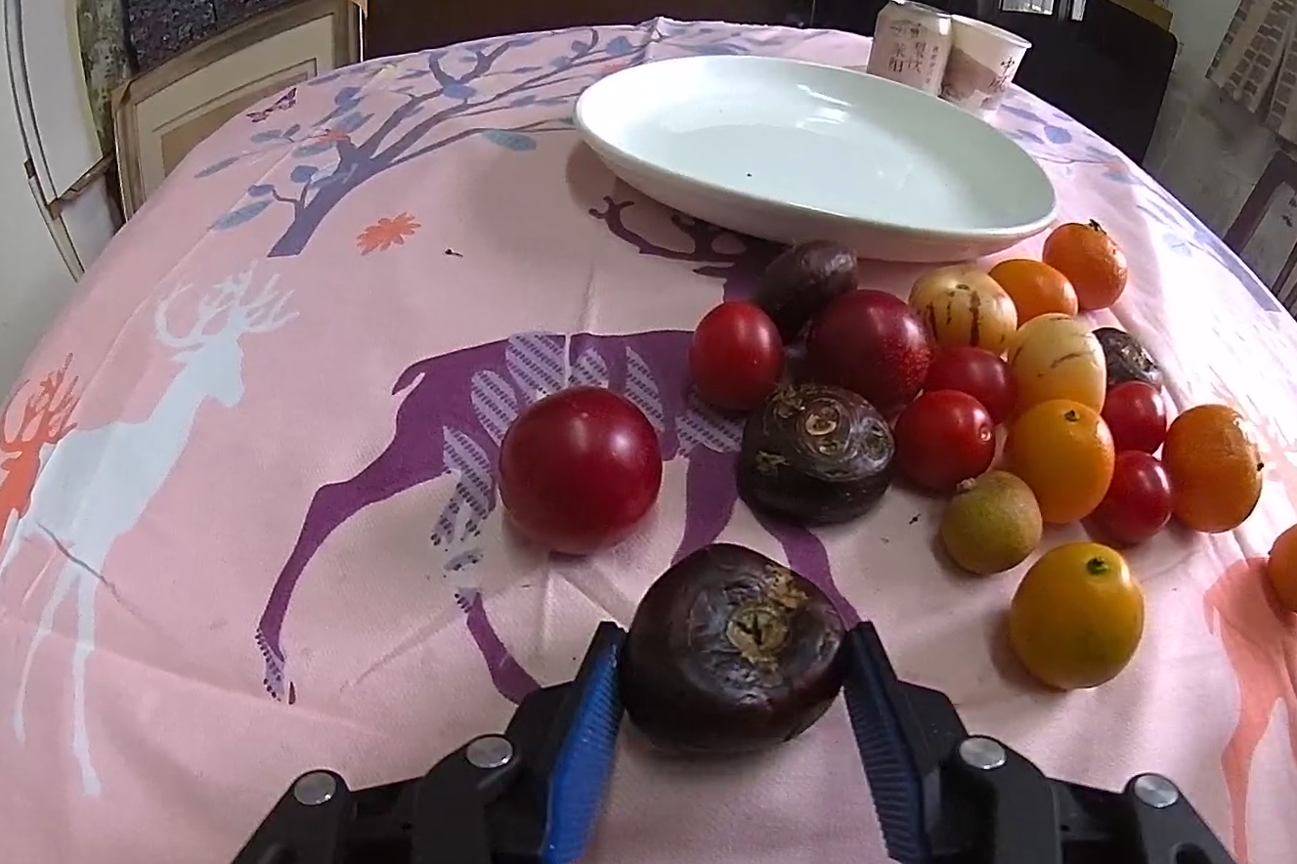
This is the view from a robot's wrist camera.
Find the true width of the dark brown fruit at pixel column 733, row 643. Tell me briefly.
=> The dark brown fruit at pixel column 733, row 643 measures 4.1 centimetres across.
